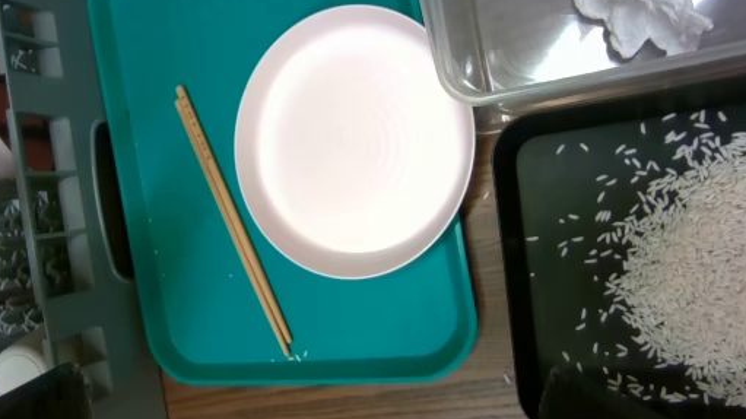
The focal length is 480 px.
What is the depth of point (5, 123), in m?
0.39
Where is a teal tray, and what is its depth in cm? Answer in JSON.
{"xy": [191, 13], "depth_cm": 41.0}
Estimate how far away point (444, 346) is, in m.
0.33
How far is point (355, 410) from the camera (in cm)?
36.8
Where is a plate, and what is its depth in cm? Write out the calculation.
Position in the image: (356, 133)
Edge pixels: (285, 32), (415, 257)
Apparent size = sqrt((415 - 285)**2 + (257 - 32)**2) = 260 px
True size ~ 18.9 cm
Distance from the camera = focal length * true size / apparent size = 480 * 18.9 / 260 = 34.9 cm
